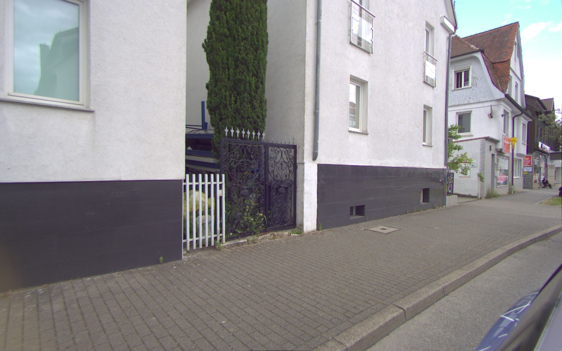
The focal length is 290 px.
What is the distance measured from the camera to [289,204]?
21.8 feet

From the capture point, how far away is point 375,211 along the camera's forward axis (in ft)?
27.0

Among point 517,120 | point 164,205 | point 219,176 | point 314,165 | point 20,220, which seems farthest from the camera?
point 517,120

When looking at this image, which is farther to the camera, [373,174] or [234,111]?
[373,174]

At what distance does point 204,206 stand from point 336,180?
342 cm

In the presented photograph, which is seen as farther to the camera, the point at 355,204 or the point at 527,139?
the point at 527,139

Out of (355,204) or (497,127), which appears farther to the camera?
(497,127)

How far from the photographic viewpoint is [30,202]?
10.4ft

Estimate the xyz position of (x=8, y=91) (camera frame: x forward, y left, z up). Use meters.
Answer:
(3.25, 3.01, 0.87)

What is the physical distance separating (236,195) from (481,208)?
414 inches

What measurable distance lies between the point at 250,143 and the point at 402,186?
5971mm

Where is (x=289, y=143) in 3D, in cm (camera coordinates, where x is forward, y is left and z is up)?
(664, -27, 63)

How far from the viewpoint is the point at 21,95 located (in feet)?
10.9

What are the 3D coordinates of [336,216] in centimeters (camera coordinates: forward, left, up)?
(700, -143, -103)

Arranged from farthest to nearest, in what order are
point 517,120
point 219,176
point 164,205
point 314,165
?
1. point 517,120
2. point 314,165
3. point 219,176
4. point 164,205

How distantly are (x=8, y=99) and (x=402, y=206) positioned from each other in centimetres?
950

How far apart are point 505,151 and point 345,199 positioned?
61.8ft

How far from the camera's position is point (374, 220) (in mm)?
7973

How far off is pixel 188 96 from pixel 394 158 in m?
6.84

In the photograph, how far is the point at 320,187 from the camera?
660 centimetres

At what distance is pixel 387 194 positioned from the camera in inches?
342

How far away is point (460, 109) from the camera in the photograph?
65.2 feet

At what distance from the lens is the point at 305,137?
6318mm
